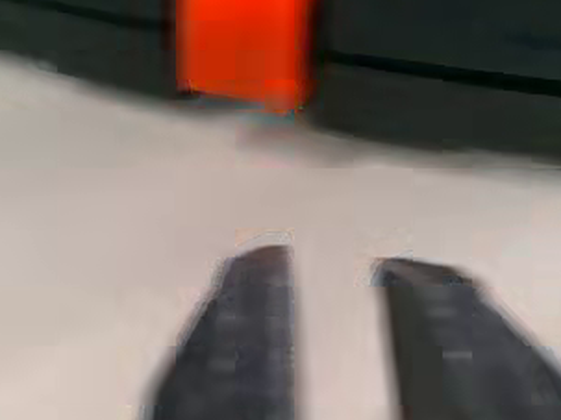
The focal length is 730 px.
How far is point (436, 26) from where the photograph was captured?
16.1cm

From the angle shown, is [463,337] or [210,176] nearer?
[463,337]

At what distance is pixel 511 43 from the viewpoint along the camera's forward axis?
6.28 inches

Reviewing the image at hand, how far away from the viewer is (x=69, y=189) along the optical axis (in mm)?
186

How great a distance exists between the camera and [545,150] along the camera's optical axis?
0.595 ft

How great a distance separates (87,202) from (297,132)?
58 mm

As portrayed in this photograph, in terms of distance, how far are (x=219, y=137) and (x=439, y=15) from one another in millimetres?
67

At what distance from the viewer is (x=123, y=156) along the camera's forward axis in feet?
0.64

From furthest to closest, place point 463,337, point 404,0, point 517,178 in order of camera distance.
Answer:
point 517,178 > point 404,0 > point 463,337

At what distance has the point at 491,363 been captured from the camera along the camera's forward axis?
7.7 centimetres

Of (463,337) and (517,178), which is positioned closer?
(463,337)

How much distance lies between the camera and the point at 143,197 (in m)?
0.18

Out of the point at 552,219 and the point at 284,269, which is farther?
the point at 552,219

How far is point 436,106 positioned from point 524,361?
0.11 metres

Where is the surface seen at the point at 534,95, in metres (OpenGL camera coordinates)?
(0.057, 0.026, -0.165)

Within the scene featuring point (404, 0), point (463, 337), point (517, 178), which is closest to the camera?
point (463, 337)

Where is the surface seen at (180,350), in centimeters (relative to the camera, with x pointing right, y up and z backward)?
(-1.0, -1.5, -7.7)

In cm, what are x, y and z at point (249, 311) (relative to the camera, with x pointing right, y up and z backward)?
(-0.4, -1.2, -8.4)

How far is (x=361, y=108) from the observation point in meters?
0.18

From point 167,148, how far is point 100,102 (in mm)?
27

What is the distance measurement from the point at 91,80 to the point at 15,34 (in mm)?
23

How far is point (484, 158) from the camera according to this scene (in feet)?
0.63

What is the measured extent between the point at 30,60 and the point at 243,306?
151 millimetres
